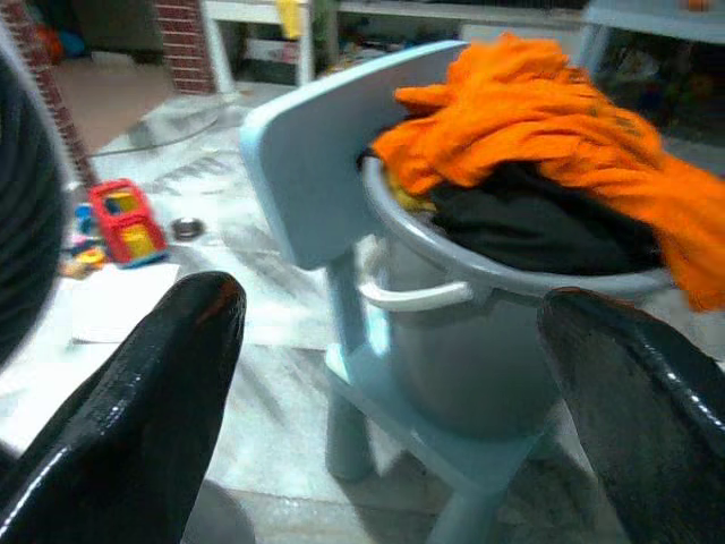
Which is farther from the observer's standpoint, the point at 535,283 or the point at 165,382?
the point at 535,283

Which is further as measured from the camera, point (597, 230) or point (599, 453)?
point (597, 230)

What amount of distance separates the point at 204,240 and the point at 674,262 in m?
1.146

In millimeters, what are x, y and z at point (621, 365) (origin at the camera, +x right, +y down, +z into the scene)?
(41, 15, 73)

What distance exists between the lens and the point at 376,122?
0.498 m

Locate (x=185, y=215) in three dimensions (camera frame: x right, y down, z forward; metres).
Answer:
(-0.531, -0.164, 1.331)

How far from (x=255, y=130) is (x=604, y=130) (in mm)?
286

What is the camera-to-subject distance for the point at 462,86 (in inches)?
16.42

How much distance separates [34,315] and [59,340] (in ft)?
2.815

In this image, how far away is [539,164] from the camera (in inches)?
13.22

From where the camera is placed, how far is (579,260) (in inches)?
12.47

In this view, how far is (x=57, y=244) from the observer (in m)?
0.282

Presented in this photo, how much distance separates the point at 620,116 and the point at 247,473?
2.505ft

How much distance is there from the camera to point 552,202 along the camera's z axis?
13.09 inches

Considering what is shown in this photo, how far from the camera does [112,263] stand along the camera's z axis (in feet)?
3.824

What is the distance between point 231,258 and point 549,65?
0.955 metres

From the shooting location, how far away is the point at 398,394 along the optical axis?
0.596 m

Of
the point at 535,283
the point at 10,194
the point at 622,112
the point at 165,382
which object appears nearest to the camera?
the point at 165,382

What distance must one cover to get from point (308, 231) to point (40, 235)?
0.814 ft

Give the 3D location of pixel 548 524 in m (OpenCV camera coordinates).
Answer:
(0.302, 0.419, 0.758)

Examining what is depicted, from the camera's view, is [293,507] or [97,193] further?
[97,193]

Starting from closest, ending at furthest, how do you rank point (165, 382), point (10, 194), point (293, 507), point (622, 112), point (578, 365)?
point (165, 382)
point (578, 365)
point (10, 194)
point (622, 112)
point (293, 507)

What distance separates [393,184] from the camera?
42.1 centimetres
